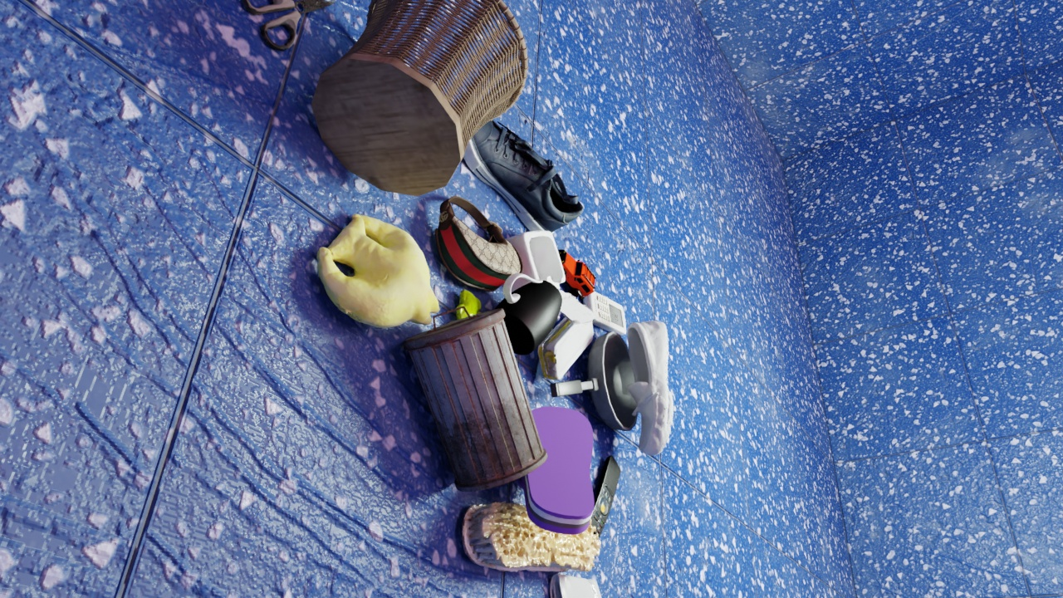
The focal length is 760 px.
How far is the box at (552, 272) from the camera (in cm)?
122.9
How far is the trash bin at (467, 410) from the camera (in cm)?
94.7
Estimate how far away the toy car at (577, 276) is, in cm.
135.8
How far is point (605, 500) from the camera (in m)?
1.25
